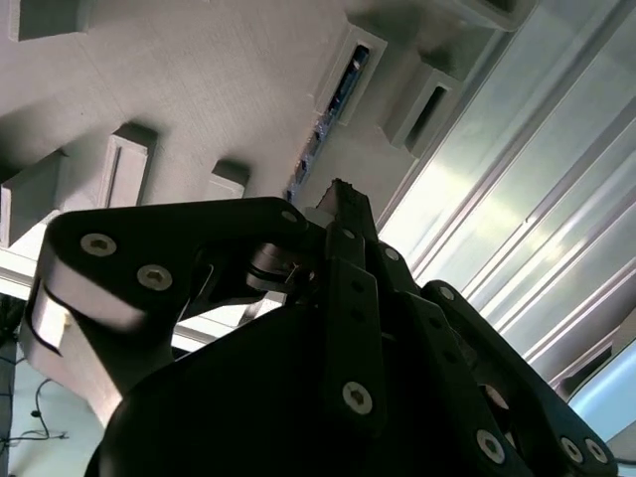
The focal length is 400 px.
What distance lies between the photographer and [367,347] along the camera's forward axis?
7.9 cm

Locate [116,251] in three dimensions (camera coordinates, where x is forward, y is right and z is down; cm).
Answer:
(7.8, -4.0, 0.3)

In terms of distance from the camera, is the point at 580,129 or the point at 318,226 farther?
the point at 580,129

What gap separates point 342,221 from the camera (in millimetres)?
135

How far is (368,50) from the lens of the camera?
15.0 centimetres

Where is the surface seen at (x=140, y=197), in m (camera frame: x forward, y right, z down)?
(0.202, -0.091, -0.019)

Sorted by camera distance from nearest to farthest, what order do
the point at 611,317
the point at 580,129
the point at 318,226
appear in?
the point at 318,226, the point at 580,129, the point at 611,317

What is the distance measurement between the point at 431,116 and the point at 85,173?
0.170 m

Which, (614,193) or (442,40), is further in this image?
(614,193)

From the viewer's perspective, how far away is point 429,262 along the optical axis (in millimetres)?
240

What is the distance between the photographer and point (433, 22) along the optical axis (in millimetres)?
165

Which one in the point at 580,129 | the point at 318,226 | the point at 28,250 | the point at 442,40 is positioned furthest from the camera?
the point at 28,250

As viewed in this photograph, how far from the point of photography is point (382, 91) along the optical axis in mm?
180

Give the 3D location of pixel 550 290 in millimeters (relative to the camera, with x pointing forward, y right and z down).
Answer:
(251, 150, 36)

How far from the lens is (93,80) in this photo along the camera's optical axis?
0.175m

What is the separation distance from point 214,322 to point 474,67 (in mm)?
215

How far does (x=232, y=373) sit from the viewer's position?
0.225ft

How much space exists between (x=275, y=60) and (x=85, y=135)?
0.325 ft

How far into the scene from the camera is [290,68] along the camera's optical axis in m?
0.174

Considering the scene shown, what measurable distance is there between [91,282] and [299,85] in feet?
0.446

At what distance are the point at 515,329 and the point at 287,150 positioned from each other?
7.85 inches

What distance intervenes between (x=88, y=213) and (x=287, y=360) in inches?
2.05
